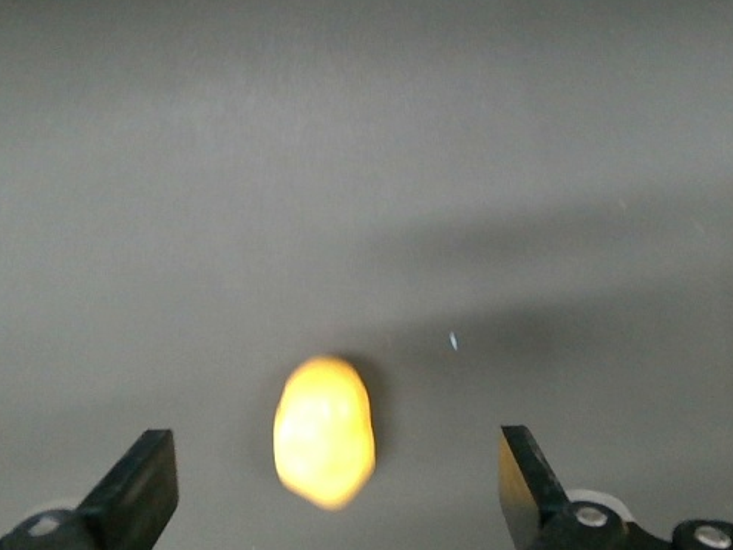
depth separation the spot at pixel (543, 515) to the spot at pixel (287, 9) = 24cm.
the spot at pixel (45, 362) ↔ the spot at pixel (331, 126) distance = 26cm.
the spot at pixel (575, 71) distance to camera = 35cm.
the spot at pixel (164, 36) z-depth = 36cm.
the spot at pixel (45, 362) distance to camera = 41cm.
